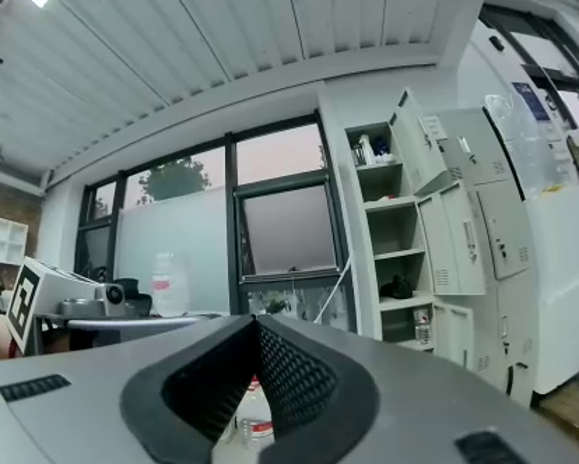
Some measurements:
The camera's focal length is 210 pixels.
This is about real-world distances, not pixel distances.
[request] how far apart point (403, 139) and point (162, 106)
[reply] Around 2.26 m.
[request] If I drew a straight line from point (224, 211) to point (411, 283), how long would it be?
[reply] Around 1.60 m.
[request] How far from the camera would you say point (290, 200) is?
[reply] Around 1.87 m.
